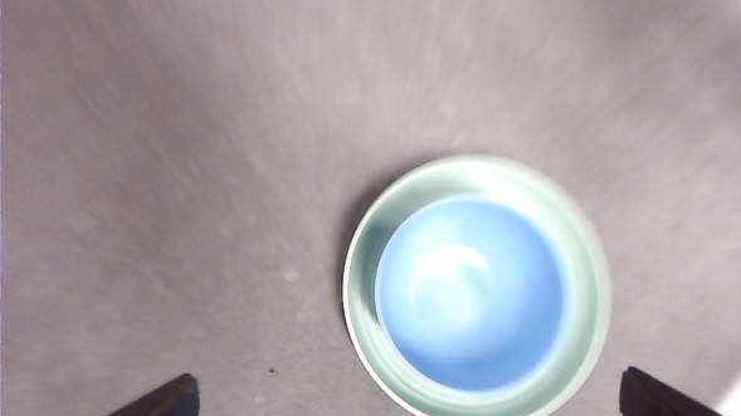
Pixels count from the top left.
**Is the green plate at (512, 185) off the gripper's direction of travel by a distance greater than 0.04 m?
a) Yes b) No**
a

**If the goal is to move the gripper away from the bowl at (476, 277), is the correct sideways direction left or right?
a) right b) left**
b

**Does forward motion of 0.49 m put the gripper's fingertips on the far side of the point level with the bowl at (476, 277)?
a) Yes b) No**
a

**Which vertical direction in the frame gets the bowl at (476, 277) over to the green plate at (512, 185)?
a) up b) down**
a

